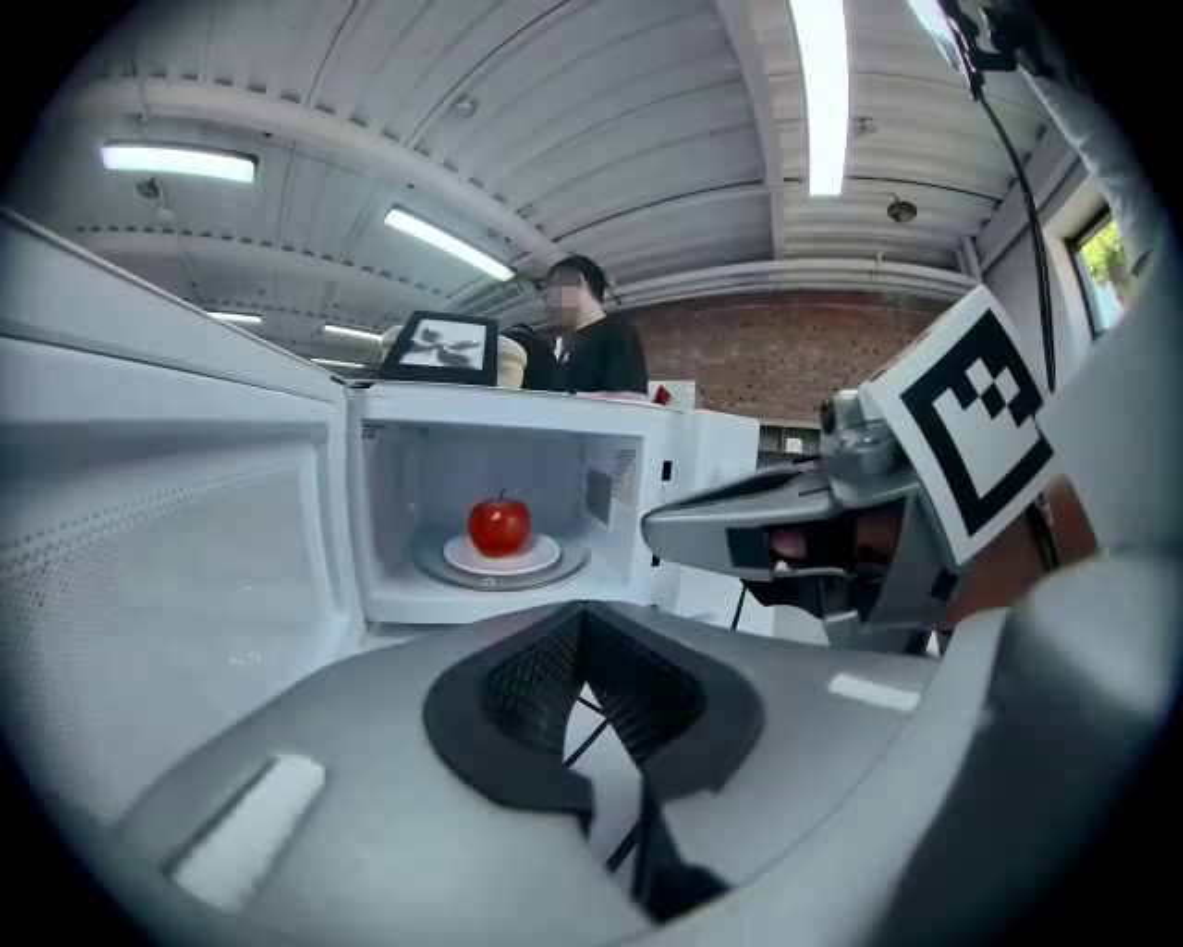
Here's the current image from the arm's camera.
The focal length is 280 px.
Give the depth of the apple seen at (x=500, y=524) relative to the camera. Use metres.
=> 0.318
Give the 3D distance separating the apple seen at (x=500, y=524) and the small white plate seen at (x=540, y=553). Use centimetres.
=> 7.2
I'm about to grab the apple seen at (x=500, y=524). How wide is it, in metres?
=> 0.076
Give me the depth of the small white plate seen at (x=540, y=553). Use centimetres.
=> 35.4
